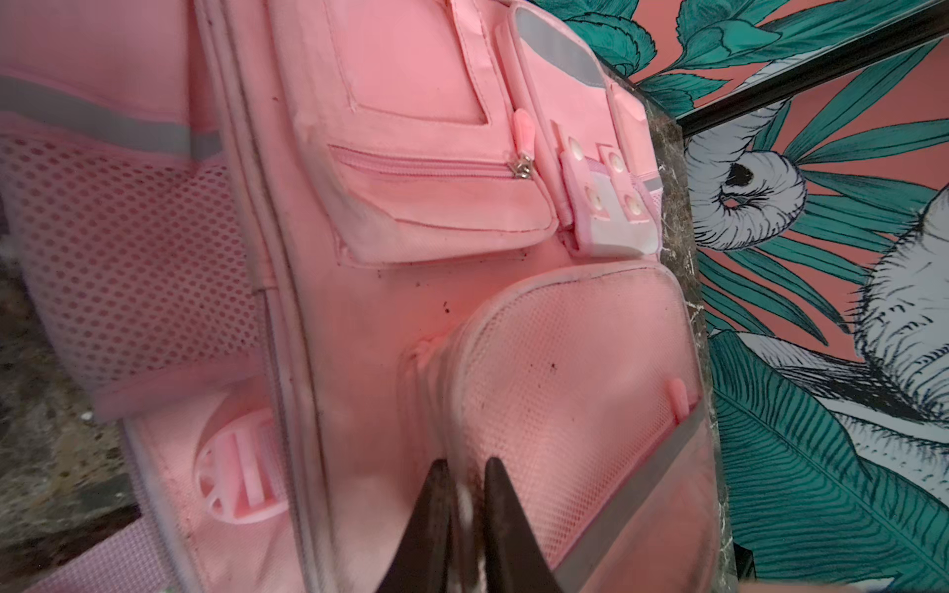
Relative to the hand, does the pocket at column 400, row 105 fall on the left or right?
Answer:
left
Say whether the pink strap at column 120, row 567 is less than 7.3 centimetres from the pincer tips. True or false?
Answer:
False.
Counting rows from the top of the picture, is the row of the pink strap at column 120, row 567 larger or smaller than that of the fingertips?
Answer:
The row number is larger for the pink strap at column 120, row 567.
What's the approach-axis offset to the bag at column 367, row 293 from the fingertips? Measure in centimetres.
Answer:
Roughly 3.1 centimetres.
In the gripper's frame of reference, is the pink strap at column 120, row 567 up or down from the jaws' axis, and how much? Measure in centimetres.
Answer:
You'd move 5.1 centimetres down.
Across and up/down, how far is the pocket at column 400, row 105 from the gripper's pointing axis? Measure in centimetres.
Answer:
Go 2.3 centimetres left and 8.8 centimetres up.
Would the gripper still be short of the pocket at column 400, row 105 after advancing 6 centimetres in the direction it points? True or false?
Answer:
True.
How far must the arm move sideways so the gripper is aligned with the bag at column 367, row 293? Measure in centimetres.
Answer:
I'd say 2.9 centimetres left.
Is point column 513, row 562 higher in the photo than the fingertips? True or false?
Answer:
False.
